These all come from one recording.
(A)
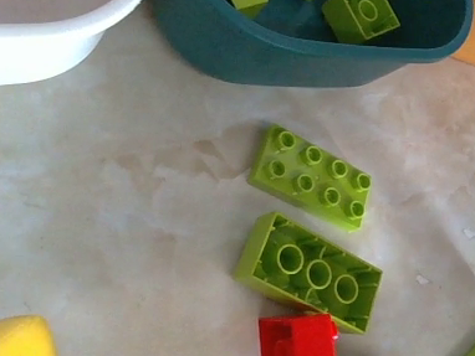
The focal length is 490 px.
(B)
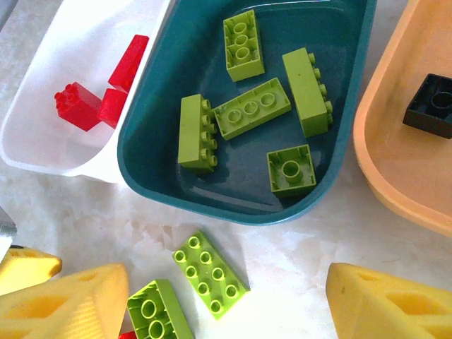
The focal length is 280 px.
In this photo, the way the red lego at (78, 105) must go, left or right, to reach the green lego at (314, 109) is right.
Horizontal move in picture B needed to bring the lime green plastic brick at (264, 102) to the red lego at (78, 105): left.
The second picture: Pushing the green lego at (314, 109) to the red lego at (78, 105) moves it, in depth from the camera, farther
